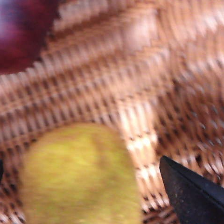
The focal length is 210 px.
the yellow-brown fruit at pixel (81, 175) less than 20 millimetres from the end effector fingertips No.
